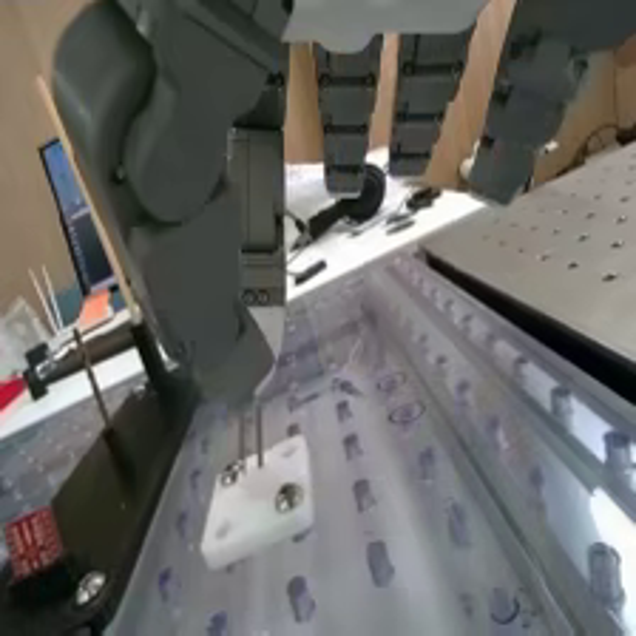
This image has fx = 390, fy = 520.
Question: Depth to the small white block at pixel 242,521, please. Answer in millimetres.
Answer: That's 137 millimetres.

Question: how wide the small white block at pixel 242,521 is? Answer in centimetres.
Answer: Probably around 4.1 centimetres.

